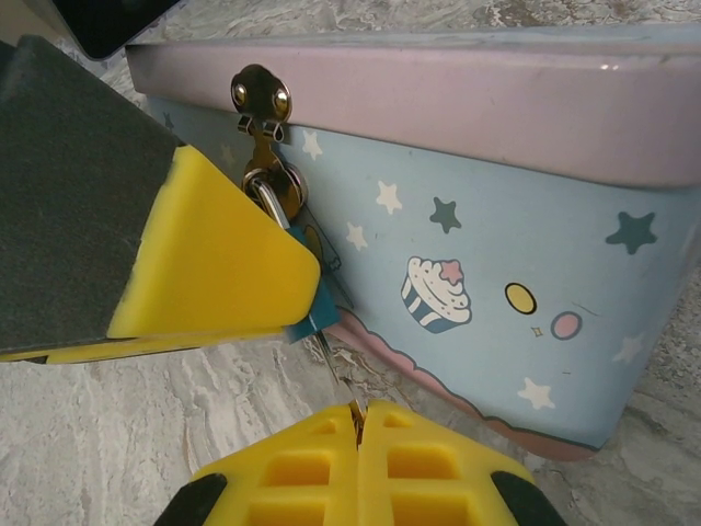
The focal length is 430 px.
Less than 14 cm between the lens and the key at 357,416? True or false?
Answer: true
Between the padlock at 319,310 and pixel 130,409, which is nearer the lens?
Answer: the padlock at 319,310
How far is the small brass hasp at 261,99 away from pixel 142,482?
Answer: 18.8 cm
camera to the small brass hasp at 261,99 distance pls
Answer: 9.7 cm
